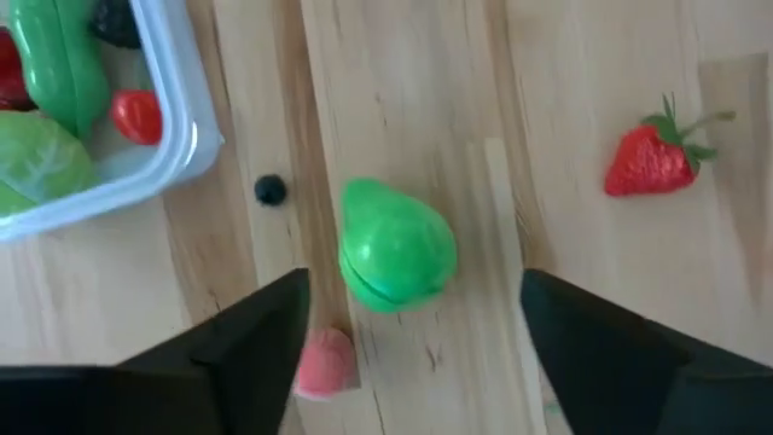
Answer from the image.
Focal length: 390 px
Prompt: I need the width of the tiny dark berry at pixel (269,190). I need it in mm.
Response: About 15 mm.

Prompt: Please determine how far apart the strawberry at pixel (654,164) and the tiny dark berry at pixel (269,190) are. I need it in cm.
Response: About 17.4 cm.

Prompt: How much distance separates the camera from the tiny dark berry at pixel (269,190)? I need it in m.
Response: About 0.190 m.

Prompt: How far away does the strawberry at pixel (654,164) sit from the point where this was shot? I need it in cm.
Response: About 16.8 cm.

